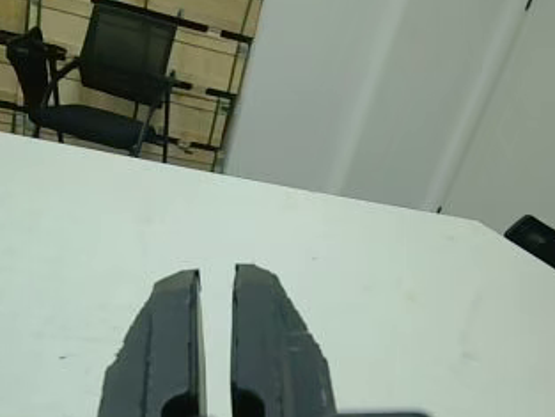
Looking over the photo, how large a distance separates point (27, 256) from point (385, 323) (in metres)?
0.231

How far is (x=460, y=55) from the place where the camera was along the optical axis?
2576 mm

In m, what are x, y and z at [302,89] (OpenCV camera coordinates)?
(0.104, -0.522, 2.516)

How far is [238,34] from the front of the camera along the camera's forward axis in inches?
97.92

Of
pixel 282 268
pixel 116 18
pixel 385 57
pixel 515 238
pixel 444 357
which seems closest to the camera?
pixel 444 357

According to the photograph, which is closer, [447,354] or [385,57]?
[447,354]

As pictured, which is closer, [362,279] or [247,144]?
[362,279]

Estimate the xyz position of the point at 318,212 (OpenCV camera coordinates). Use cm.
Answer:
(4.2, 0.5, 56.6)

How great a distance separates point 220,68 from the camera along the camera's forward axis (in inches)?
98.82

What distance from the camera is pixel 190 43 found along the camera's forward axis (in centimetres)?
245.4

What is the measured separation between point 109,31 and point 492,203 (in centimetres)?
173.9

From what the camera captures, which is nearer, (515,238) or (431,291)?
(431,291)

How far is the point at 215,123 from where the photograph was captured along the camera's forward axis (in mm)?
2589

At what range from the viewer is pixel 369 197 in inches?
107.04

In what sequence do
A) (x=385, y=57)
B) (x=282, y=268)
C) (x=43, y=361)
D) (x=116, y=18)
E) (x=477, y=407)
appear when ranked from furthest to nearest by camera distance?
(x=385, y=57)
(x=116, y=18)
(x=282, y=268)
(x=477, y=407)
(x=43, y=361)

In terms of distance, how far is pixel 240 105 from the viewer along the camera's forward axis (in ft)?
8.209

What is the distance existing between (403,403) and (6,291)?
8.41 inches

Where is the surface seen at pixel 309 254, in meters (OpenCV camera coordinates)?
(0.026, 0.038, 0.436)

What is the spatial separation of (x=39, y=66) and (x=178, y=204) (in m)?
1.849

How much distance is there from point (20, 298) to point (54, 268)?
0.042 m

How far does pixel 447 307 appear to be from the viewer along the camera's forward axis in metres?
0.403

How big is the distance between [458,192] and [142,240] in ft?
7.994

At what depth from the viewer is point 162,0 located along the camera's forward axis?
238.3cm
